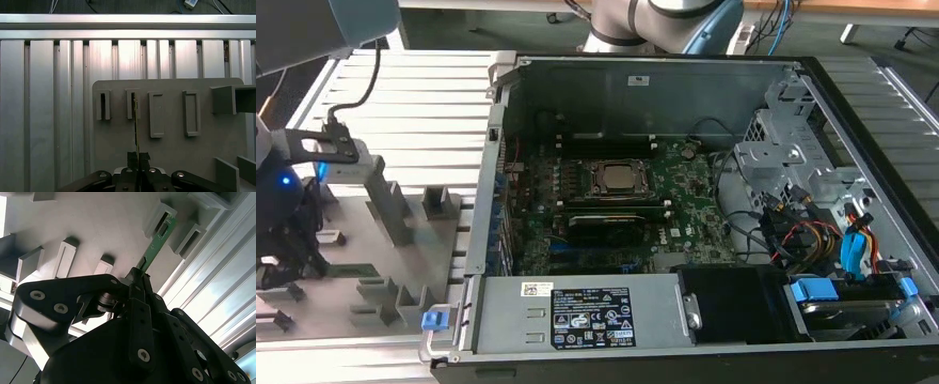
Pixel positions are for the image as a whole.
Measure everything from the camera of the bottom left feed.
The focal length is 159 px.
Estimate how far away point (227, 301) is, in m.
0.233
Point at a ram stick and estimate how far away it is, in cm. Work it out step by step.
Pixel: (156, 244)
Edges: (142, 271), (172, 214)
Apparent size = sqrt((172 - 142)^2 + (271 - 214)^2) = 64 px
Actual size: about 6.0 cm
Depth = focal length * actual size / apparent size = 159 * 6.0 / 64 = 14.9 cm
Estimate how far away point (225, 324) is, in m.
0.257
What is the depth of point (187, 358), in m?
0.073
